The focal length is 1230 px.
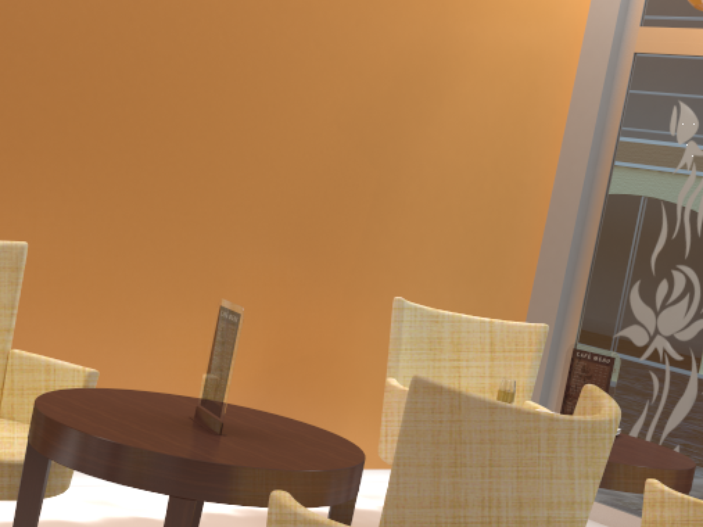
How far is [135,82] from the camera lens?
4881mm

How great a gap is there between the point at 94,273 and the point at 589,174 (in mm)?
2958

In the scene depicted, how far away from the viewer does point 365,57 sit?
5679 millimetres

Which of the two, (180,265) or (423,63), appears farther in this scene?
(423,63)

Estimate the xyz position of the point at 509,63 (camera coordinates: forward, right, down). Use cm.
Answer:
(637, 82, -105)

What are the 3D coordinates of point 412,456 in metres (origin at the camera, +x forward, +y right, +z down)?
(2.42, 0.12, 0.38)

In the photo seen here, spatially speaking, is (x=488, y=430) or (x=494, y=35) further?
(x=494, y=35)

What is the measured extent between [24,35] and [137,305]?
1.17 m

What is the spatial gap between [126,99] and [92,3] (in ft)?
1.28

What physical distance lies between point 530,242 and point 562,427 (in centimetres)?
432

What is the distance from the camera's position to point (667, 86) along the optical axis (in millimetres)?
6430

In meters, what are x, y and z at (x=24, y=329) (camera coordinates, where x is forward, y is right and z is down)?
(4.73, -1.23, 0.25)

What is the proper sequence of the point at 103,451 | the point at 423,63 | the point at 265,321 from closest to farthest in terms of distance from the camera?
the point at 103,451 → the point at 265,321 → the point at 423,63

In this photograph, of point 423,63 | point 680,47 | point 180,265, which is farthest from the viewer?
point 680,47

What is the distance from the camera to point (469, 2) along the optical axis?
6.09 m

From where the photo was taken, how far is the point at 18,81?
4.55 m

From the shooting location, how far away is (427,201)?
6.12m

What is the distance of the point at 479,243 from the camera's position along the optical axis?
21.1 ft

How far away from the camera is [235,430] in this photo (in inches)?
130

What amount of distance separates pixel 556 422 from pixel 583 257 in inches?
170

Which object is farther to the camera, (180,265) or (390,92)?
(390,92)

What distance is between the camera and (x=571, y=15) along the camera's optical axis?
6.66 metres

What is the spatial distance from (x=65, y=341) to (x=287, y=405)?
1.22m
